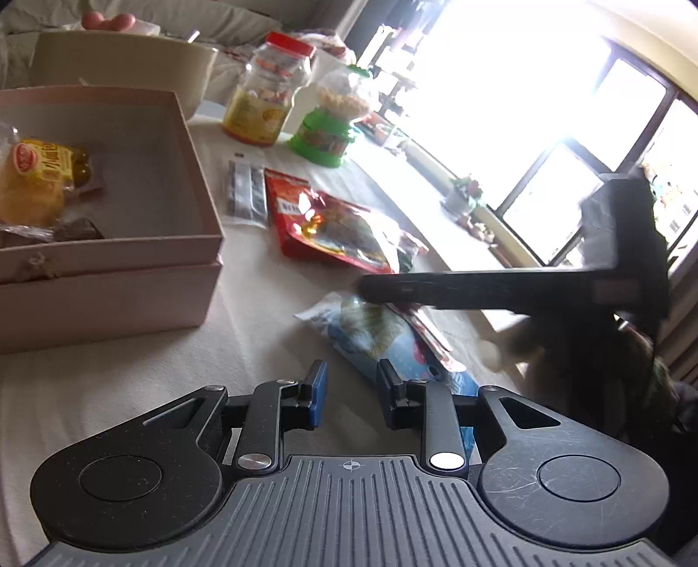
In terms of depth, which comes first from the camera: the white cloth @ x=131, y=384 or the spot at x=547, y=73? white cloth @ x=131, y=384
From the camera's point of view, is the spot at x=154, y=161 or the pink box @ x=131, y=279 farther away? spot at x=154, y=161
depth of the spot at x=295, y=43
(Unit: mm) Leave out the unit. 301
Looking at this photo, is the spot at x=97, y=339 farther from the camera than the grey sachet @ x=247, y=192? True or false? false
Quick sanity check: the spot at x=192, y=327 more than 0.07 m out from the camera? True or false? true
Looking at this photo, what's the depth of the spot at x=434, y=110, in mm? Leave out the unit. 2864
